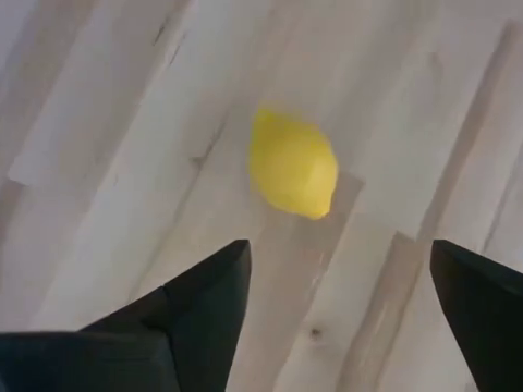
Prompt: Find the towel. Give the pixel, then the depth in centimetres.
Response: I can't spot any towel.

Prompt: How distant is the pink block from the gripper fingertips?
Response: I can't spot any pink block.

Prompt: At which pixel can you see a small yellow toy lemon, and how far away, in centimetres?
Response: (292, 162), 17 cm

